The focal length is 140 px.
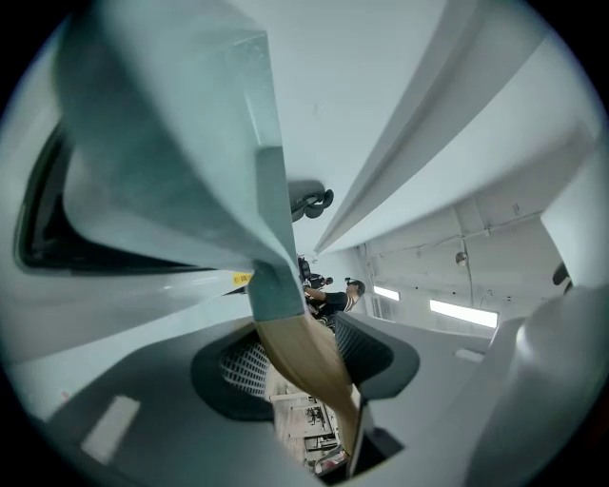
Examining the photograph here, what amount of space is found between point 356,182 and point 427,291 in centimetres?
299.5

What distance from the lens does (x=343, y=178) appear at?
779 millimetres

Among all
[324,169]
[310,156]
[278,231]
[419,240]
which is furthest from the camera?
[419,240]

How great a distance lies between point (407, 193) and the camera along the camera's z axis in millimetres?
734

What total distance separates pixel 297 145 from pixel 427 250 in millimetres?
2931

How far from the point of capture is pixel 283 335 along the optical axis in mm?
73

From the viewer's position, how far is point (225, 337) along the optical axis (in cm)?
6.6

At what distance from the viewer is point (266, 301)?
0.080 metres

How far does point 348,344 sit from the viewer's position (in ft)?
0.271

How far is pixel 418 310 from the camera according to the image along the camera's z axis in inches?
104.91

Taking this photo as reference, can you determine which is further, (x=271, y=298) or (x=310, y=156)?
(x=310, y=156)

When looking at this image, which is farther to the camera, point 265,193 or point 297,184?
point 297,184

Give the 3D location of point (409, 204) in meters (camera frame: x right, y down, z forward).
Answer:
(0.871, -0.320, 0.986)

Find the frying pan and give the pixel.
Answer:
(170,143)

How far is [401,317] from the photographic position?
3.358m

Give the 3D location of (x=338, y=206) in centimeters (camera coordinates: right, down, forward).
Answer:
(32.7, -34.0, 125.7)

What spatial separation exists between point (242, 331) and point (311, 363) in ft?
0.145

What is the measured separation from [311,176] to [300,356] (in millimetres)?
765
